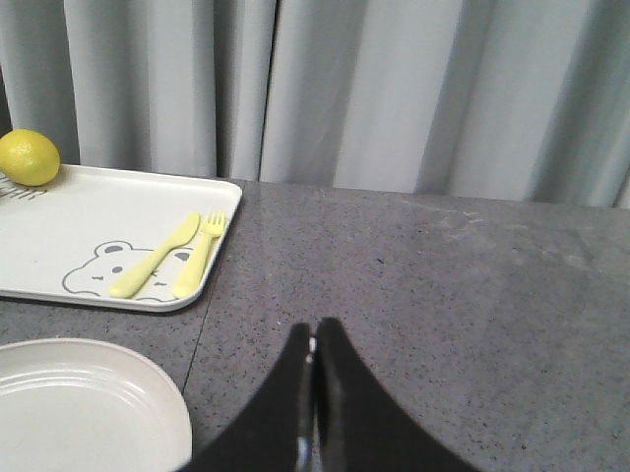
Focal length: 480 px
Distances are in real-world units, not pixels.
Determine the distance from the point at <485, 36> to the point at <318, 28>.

22.3 cm.

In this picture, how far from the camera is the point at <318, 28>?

61.4 cm.

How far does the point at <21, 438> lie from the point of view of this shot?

30.5 cm.

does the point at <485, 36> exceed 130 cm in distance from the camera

No.

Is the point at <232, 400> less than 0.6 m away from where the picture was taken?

Yes.

